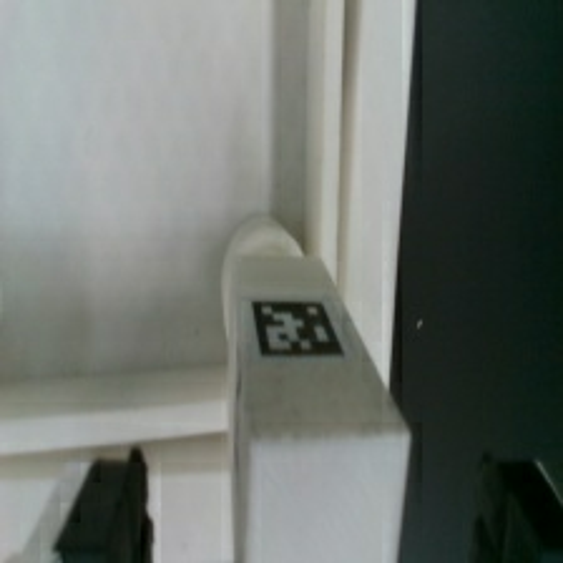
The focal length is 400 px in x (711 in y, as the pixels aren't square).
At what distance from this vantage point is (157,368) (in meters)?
0.16

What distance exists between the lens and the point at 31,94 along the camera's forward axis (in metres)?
0.14

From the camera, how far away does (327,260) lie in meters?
0.14

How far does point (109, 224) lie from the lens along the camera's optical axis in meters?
0.15

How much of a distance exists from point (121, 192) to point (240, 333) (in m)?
0.08

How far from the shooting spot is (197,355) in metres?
0.16

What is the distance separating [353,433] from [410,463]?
0.427ft

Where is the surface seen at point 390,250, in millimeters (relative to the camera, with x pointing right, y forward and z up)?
(39, 148, 6)

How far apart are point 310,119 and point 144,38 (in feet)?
0.21

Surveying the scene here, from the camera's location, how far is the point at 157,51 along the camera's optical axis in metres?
0.15

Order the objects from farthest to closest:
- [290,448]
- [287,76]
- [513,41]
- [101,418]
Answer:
[513,41] → [287,76] → [101,418] → [290,448]

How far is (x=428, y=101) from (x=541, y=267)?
0.258 ft

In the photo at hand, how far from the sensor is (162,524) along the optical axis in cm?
14.3

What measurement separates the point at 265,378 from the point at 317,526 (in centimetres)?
2.0

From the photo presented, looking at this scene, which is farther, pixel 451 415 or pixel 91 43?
pixel 451 415

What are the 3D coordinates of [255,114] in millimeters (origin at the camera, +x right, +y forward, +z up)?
(-12, 158, 36)

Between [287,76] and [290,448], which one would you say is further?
[287,76]

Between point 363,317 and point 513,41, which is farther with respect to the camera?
point 513,41

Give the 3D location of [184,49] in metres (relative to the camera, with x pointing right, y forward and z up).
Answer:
(-0.038, 0.150, 0.048)

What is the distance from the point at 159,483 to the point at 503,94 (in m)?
0.17

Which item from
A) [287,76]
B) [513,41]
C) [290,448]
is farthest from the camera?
[513,41]

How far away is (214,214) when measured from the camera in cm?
15.9

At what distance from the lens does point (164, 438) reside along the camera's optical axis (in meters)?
0.14
